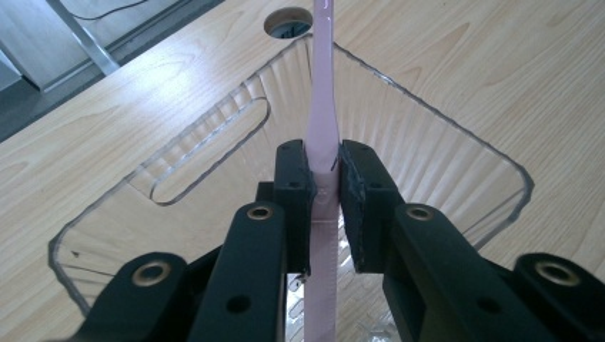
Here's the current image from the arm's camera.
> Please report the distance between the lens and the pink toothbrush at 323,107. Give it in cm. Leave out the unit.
9.9
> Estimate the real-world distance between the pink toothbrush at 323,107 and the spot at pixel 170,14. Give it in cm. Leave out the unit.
152.4
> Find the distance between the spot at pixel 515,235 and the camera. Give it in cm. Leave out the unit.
18.1
